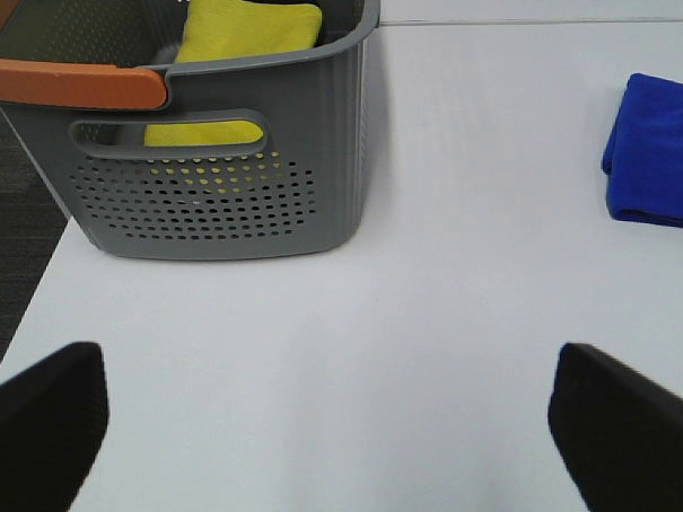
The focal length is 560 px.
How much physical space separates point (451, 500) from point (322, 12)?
0.436m

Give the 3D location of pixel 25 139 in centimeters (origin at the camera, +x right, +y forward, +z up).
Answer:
(-18.7, 32.7, 6.9)

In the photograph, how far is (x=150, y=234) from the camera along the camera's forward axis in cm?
39.7

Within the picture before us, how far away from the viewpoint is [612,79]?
0.524 metres

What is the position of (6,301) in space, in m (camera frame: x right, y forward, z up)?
(-0.806, 1.345, -0.109)

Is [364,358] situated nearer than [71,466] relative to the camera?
No

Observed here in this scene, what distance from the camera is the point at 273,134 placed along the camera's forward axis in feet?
1.036

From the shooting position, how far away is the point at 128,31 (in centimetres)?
51.1

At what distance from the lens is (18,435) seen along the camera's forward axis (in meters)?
0.088

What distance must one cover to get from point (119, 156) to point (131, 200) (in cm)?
4.4

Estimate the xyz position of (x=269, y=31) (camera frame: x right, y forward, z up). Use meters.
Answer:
(-0.067, 0.512, 0.210)

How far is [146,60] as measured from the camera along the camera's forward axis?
54.7cm

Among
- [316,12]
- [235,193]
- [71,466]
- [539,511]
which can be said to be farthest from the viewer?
[316,12]

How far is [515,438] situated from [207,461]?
0.596 ft

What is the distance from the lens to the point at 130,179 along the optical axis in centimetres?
34.8

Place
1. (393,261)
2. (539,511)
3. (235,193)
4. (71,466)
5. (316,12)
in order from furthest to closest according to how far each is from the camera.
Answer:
(316,12) > (393,261) > (235,193) > (539,511) > (71,466)

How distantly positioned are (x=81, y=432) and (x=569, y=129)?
1.549 feet

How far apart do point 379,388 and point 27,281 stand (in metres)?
1.290

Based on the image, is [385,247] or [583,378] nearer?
[583,378]

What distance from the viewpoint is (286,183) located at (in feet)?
1.149

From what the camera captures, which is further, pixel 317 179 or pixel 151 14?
pixel 151 14

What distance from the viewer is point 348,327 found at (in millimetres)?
383

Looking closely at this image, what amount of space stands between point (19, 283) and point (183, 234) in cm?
119.3
